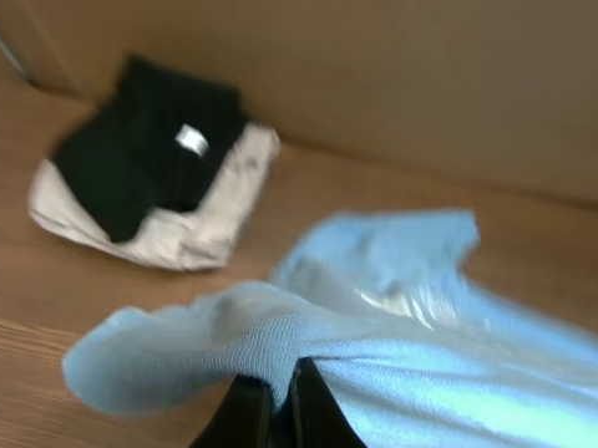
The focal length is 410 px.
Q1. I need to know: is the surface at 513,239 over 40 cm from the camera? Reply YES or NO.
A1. YES

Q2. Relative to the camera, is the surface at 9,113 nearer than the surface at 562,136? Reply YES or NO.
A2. NO

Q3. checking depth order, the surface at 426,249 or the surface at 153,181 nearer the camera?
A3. the surface at 153,181

